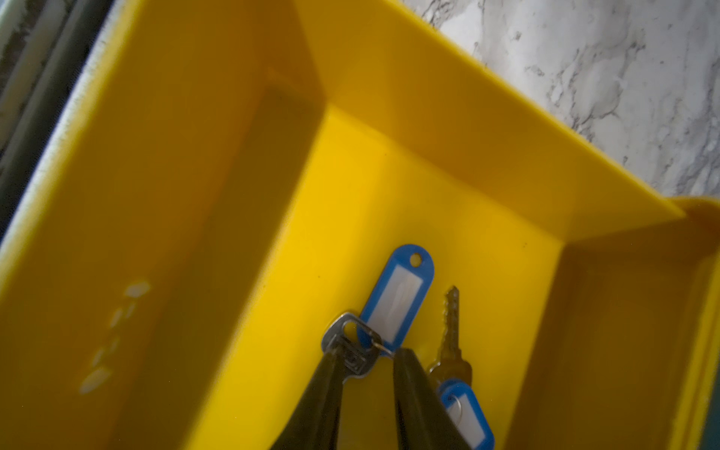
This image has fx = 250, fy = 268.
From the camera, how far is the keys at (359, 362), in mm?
107 millimetres.
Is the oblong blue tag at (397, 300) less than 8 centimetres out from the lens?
No.
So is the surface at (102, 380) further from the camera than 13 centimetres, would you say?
No.
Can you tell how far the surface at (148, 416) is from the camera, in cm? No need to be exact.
9 centimetres.
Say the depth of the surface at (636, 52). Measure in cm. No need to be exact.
17 centimetres.
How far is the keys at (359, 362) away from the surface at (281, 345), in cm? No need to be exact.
3 centimetres.
